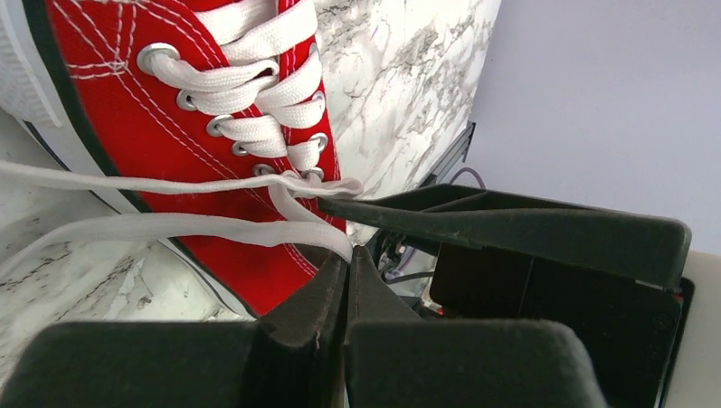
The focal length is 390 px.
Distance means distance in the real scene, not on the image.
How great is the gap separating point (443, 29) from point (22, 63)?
390 mm

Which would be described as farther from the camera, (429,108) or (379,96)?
(429,108)

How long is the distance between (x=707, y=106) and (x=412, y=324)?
756 millimetres

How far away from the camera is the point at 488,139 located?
76.6cm

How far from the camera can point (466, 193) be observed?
7.45 inches

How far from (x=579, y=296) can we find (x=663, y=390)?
4.0 centimetres

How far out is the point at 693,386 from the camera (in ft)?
0.442

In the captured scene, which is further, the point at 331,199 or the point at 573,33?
the point at 573,33

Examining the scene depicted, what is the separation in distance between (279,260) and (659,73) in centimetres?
66.3

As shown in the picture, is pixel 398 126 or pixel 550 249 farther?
pixel 398 126

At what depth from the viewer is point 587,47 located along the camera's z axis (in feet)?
1.984

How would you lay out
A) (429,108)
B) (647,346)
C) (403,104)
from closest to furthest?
(647,346) < (403,104) < (429,108)

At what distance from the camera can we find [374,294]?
9.5 centimetres

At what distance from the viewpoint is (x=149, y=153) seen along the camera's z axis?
114 mm

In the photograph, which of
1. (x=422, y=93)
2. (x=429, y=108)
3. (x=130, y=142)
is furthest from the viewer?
(x=429, y=108)

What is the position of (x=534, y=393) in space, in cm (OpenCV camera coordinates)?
(1.4, 1.5, 3.0)

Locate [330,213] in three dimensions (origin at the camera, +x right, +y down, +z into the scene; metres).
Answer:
(-0.011, 0.003, 0.148)

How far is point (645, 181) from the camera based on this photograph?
2.155 feet

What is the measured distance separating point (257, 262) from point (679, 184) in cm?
73.7

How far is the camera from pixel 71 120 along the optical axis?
3.71 inches

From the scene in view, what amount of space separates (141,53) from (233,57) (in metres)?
0.025

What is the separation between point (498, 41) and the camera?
2.179ft

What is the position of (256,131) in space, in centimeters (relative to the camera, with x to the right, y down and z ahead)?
(-3.5, -2.4, 13.3)
